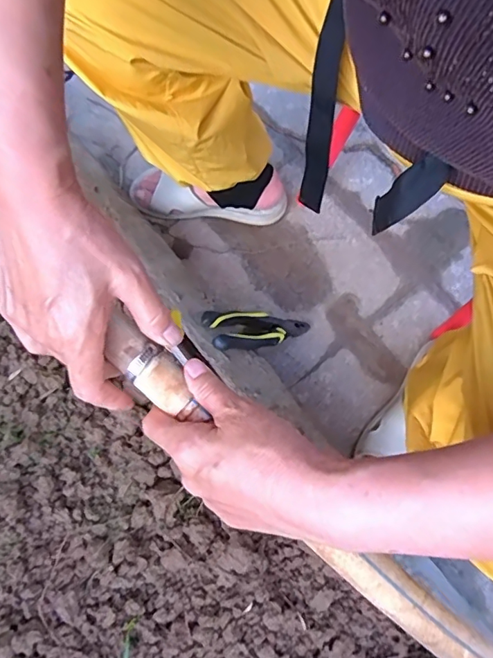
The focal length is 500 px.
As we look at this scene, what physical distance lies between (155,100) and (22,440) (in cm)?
40.2

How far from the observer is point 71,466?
1.833 ft

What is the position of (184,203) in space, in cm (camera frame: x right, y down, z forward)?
(-9.6, -19.5, 77.1)

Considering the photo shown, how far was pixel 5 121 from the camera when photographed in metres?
0.257

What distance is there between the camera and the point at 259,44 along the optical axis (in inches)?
16.93

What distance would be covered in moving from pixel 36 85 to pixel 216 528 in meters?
0.454

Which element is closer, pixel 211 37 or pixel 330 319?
pixel 211 37

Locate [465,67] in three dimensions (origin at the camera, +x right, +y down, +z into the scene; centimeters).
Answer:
(8.8, -10.5, 19.8)

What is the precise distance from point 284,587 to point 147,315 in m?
0.381

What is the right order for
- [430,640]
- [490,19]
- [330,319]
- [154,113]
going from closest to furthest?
[490,19]
[430,640]
[154,113]
[330,319]

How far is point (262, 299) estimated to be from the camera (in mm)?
773

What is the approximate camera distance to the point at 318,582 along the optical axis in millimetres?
540

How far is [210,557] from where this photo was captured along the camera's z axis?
530 millimetres

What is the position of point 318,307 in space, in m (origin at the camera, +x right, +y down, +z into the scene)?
(0.112, -0.034, 0.770)

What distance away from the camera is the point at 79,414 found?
0.577 m

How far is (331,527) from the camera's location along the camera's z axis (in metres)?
0.252

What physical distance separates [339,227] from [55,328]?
2.022 feet

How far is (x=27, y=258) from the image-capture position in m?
0.279

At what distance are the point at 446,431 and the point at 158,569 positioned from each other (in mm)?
339

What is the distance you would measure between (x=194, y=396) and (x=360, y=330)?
19.04 inches

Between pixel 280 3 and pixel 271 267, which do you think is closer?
pixel 280 3

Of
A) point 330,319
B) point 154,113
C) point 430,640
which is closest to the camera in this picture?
point 430,640

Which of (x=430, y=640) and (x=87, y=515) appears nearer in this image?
(x=430, y=640)
